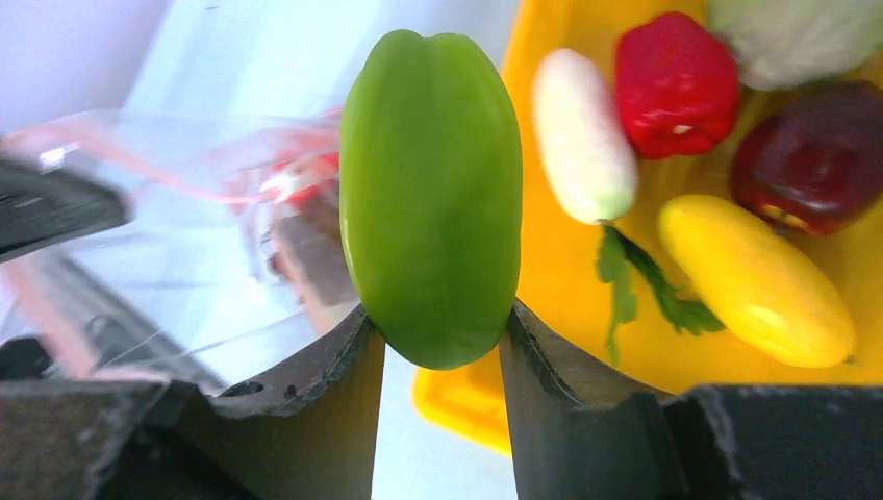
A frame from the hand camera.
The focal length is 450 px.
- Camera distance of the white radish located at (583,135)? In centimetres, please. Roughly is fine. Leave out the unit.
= 29
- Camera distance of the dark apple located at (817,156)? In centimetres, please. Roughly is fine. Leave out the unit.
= 23
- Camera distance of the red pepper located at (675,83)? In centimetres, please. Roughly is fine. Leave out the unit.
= 27
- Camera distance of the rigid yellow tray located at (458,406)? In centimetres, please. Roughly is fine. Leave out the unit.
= 30
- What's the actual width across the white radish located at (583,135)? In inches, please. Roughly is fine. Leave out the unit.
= 2
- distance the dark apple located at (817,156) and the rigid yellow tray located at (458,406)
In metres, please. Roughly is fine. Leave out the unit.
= 0.25
